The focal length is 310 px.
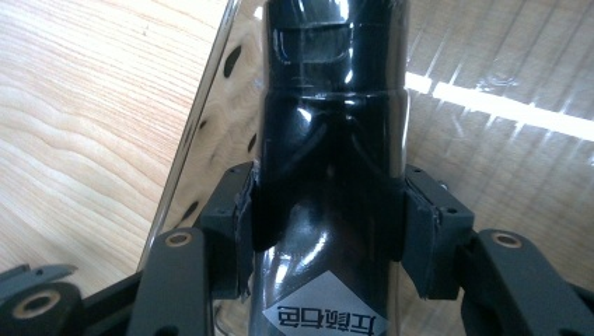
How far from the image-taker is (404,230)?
0.084 meters

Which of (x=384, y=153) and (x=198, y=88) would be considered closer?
(x=384, y=153)

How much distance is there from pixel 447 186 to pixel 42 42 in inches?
10.63

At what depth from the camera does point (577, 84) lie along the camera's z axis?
0.115 metres

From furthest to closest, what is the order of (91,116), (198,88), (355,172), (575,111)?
(91,116) > (198,88) > (575,111) > (355,172)

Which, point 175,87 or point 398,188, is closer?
point 398,188

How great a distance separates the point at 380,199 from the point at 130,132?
6.72 inches

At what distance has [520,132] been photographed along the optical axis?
0.122m

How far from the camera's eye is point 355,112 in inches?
2.82

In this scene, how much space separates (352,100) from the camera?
7.1 cm

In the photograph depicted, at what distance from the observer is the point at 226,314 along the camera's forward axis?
0.575ft

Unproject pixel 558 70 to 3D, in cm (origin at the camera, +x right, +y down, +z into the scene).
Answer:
(10.1, -3.7, 11.6)

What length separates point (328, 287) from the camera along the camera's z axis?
0.076m

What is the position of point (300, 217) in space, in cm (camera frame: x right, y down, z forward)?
(0.1, 1.3, 7.7)

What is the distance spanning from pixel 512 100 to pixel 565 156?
0.029 meters

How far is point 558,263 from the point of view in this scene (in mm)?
122

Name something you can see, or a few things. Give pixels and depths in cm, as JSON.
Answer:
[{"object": "glossy black bottle", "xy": [332, 140], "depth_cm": 7.3}, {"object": "white label", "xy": [329, 318], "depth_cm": 7.7}]

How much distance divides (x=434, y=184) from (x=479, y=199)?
0.061 meters
